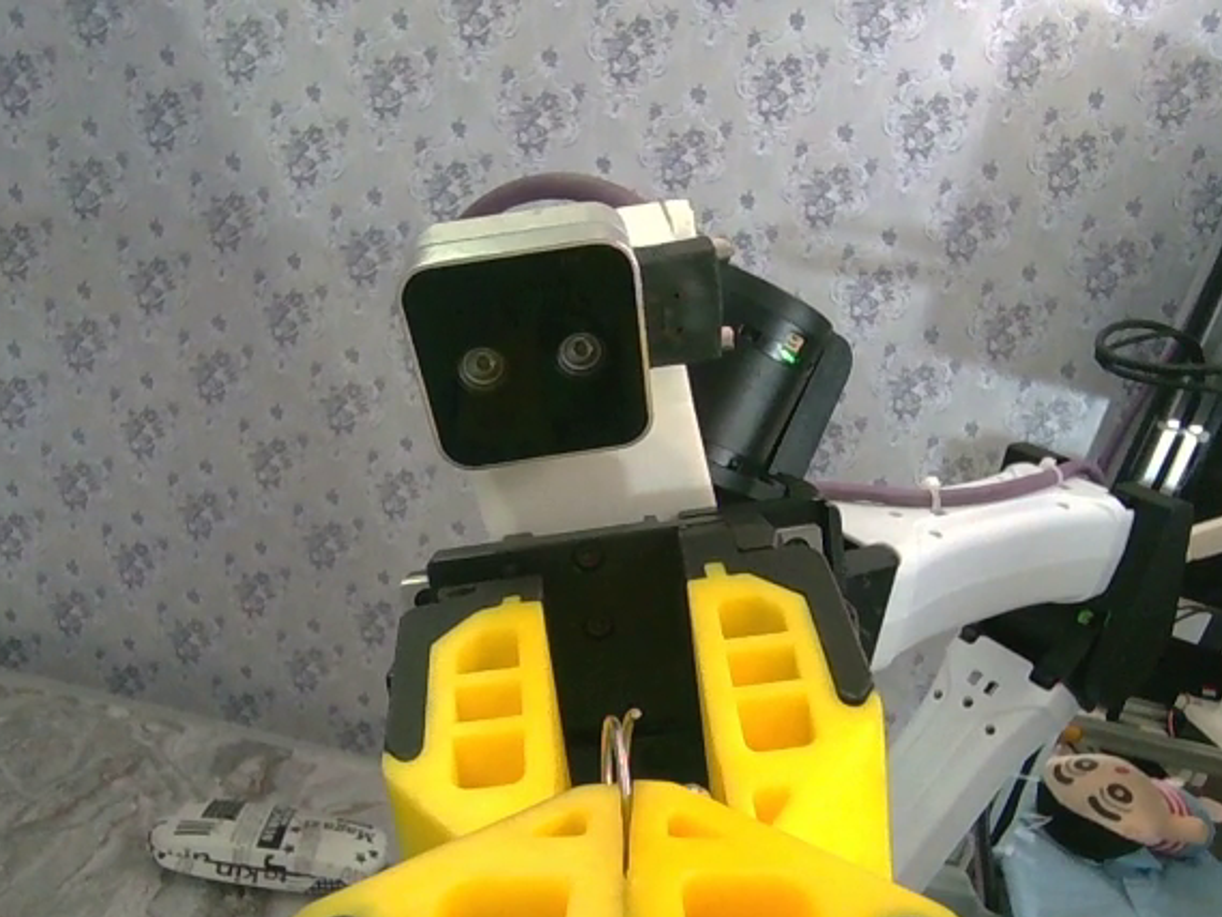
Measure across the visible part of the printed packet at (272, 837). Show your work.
Actual size ≈ 5.7 cm
Endpoints: (265, 887), (277, 804)
Size in pixels = √((277 - 265)² + (887 - 804)²) = 84 px
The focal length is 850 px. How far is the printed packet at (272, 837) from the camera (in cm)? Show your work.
Distance from the camera = focal length × actual size / size in pixels = 850 × 5.7 / 84 = 57.7 cm
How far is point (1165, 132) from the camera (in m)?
0.630
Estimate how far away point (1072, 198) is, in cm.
64.7
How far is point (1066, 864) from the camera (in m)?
0.813
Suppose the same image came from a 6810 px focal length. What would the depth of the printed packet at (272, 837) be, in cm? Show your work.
Distance from the camera = focal length × actual size / size in pixels = 6810 × 5.7 / 84 = 462.1 cm
